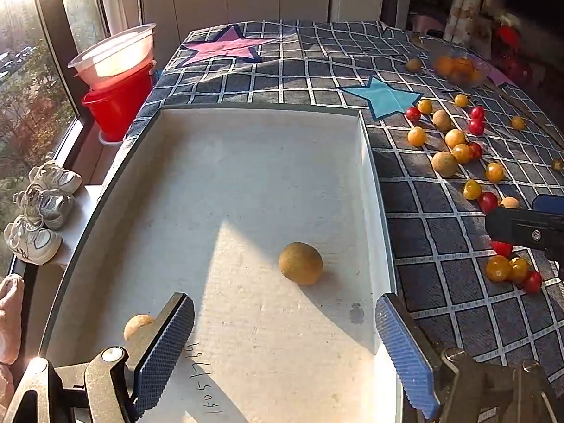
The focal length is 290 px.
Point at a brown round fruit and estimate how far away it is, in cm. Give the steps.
Location: (300, 262)
Endpoints: (282, 251), (320, 275)
Apparent size = √((320 - 282)² + (275 - 251)²) = 45 px
Real size ≈ 2.8 cm
Distance from the camera = focal length · real size / apparent size = 290 · 2.8 / 45 = 18.0 cm
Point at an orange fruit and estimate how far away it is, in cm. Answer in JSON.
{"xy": [498, 268], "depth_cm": 17.8}
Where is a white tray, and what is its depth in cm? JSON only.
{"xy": [285, 387], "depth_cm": 14.5}
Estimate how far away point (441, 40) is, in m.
0.56
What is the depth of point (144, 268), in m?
0.19
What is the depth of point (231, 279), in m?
0.19
